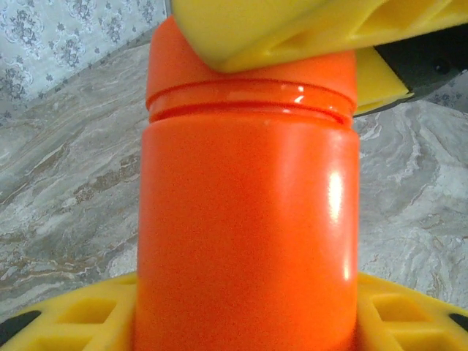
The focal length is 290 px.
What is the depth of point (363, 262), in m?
0.329
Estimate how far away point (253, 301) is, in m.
0.053
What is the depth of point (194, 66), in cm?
5.2
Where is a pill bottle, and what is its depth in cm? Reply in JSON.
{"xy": [244, 235], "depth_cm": 5.2}
